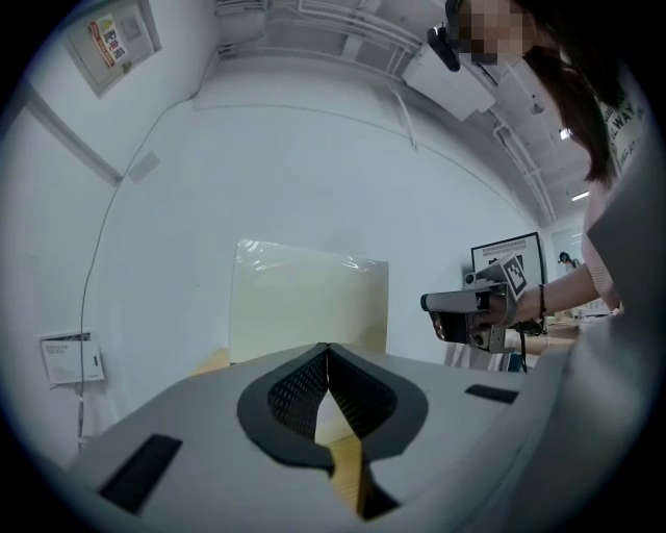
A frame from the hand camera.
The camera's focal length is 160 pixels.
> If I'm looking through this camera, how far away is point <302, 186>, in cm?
That's 67.7 cm.
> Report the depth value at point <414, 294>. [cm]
Depth: 73.2 cm.
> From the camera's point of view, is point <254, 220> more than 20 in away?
Yep.
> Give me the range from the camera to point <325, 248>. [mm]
Estimated at 657 mm.
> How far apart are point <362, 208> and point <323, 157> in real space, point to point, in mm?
345 mm
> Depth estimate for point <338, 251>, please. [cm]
I'd estimate 66.8 cm.
